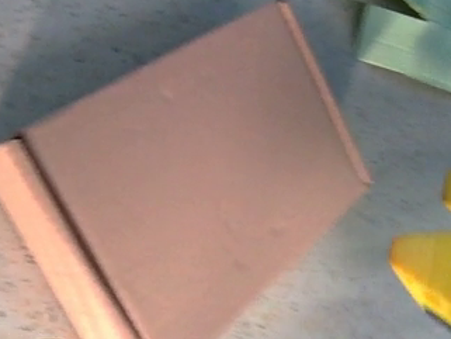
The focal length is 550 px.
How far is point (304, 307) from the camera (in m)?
0.29
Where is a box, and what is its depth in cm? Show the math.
Position in the image: (162, 197)
Opposite edges: (128, 74), (252, 297)
Size in pixels = √((252 - 128)² + (297 - 74)²) = 255 px
True size ≈ 9.8 cm
Depth = focal length · true size / size in pixels = 550 · 9.8 / 255 = 21.1 cm
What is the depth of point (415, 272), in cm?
25.5
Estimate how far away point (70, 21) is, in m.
0.24
